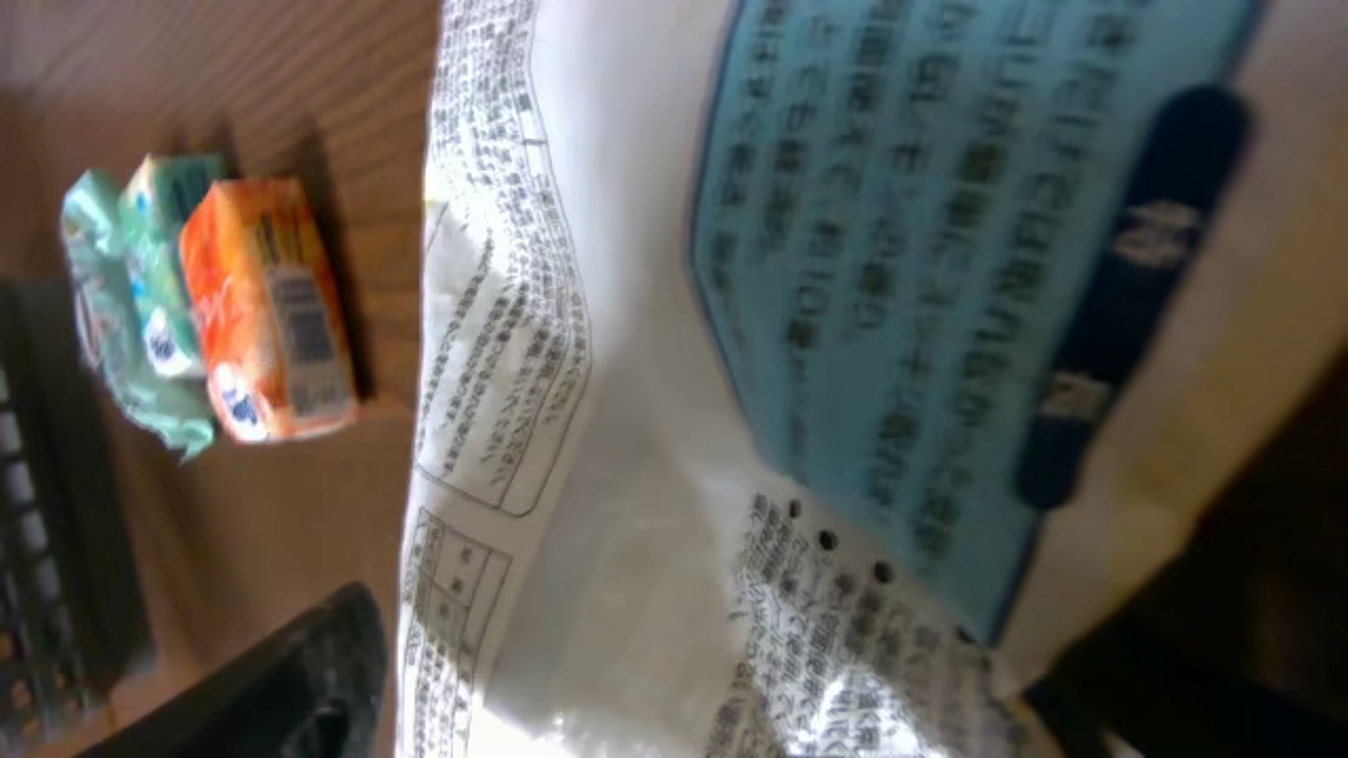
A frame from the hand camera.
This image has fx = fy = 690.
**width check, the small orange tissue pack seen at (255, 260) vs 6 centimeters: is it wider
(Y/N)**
N

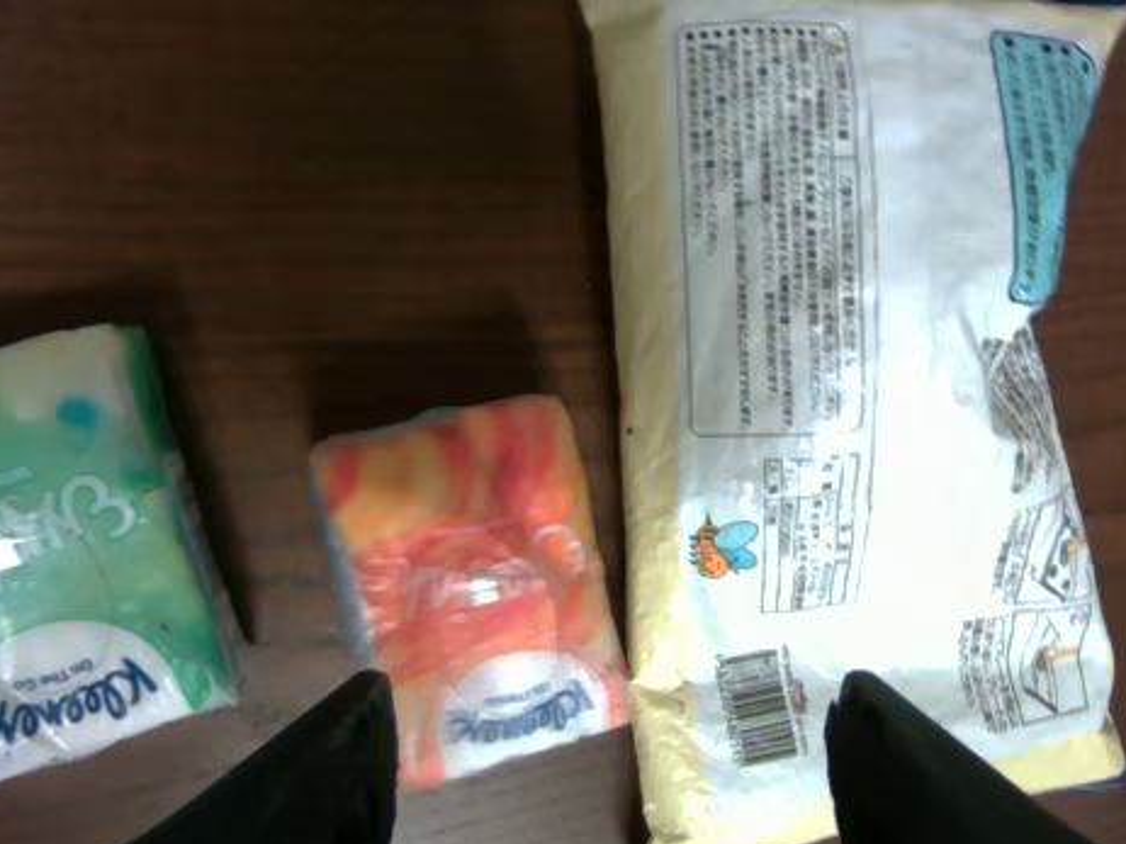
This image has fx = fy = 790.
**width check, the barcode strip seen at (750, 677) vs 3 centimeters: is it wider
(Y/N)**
N

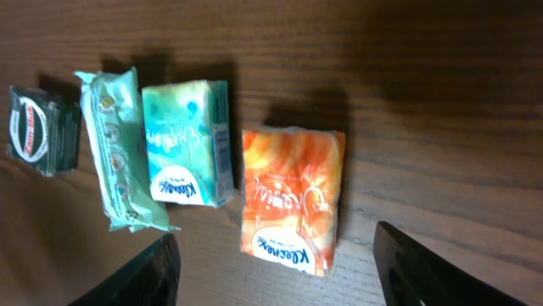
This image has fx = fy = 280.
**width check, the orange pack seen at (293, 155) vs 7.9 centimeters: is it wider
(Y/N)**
N

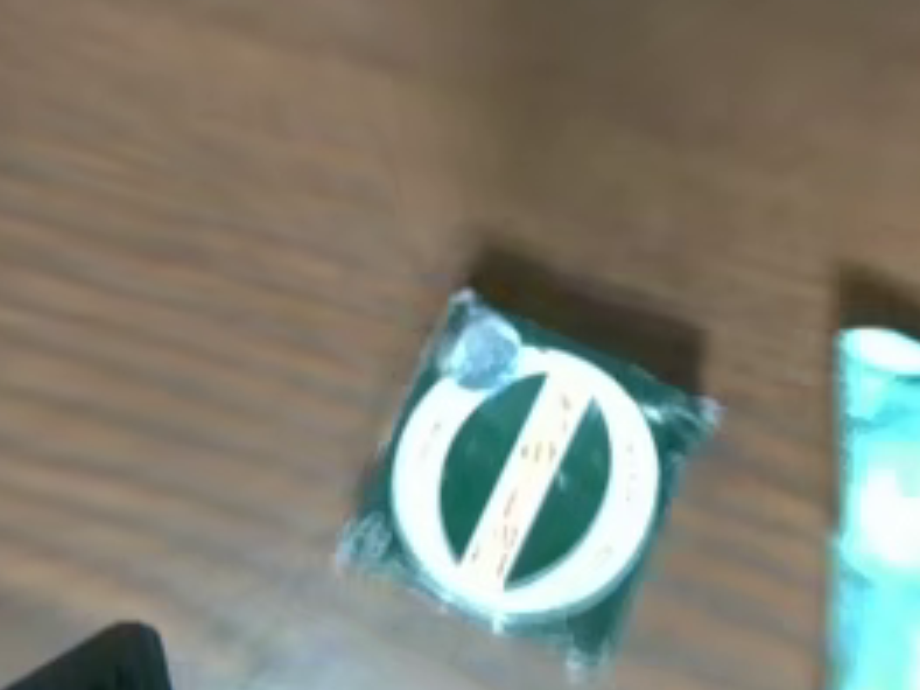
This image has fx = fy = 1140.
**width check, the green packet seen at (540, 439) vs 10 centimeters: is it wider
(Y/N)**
N

